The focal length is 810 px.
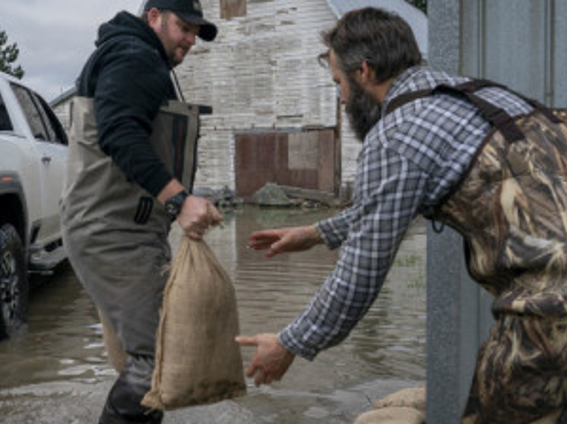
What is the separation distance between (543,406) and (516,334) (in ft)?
0.62

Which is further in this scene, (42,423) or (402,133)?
(42,423)

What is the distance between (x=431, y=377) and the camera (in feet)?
11.6

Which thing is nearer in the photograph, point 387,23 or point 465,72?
point 387,23

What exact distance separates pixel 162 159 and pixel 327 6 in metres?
17.8

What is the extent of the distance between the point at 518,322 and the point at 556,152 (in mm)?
426

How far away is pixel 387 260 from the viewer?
224 centimetres

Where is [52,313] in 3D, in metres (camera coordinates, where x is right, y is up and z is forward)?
(-2.03, -0.89, 6.93)

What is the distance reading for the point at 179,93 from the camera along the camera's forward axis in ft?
11.5

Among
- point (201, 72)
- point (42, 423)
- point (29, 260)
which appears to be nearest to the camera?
point (42, 423)

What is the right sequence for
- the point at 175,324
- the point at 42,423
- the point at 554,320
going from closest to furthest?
1. the point at 554,320
2. the point at 175,324
3. the point at 42,423

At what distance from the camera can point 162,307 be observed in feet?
9.80

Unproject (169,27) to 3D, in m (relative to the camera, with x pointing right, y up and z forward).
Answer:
(-0.48, 0.78, 3.40)

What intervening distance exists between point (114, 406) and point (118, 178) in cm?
93

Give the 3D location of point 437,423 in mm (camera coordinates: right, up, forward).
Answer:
(632, -887, 3534)

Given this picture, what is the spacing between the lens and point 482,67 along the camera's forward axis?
133 inches

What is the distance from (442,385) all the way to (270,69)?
60.4 ft

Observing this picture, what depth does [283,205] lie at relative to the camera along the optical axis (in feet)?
68.5

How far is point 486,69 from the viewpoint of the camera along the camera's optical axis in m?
3.37

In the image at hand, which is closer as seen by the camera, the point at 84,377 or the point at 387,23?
the point at 387,23

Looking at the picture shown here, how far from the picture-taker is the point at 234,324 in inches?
121

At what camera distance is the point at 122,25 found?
11.0ft

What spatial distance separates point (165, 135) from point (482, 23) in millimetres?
1320
